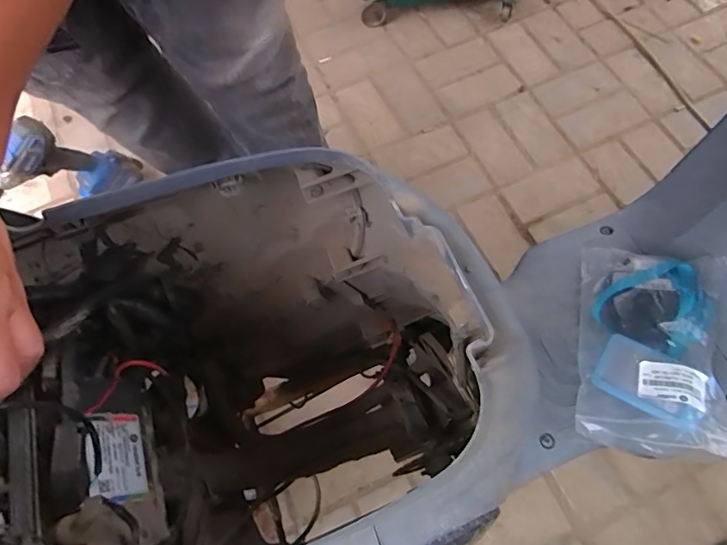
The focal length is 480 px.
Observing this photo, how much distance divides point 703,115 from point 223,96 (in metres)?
1.008

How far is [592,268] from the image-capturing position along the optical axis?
1.983 feet

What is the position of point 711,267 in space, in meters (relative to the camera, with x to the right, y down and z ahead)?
(0.419, -0.006, 0.567)

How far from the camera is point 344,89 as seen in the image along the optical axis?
1.100 meters

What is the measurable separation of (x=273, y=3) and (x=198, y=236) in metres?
0.288

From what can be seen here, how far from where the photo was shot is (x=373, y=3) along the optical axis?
112.6 cm

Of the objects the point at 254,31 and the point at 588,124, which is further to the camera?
the point at 588,124

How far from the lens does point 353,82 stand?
110.8 centimetres

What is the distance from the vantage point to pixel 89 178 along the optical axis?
0.930 metres

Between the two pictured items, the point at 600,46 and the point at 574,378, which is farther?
the point at 600,46

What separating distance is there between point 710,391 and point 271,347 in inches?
18.22

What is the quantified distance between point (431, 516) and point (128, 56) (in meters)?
0.565

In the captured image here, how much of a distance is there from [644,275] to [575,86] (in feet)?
2.221

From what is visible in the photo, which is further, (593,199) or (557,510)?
(593,199)

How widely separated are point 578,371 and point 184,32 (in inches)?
22.25

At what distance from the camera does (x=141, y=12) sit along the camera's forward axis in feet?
1.614

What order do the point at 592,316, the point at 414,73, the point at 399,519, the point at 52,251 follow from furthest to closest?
1. the point at 414,73
2. the point at 592,316
3. the point at 52,251
4. the point at 399,519

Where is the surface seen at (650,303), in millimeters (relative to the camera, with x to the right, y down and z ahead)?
(319, 34, 525)

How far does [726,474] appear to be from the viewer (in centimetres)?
74.4

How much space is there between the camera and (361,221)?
0.400 m

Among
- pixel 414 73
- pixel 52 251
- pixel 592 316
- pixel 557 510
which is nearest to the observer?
pixel 52 251

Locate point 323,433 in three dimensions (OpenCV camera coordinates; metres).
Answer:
(-0.046, 0.188, 0.558)

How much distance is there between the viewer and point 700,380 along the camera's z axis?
18.55 inches
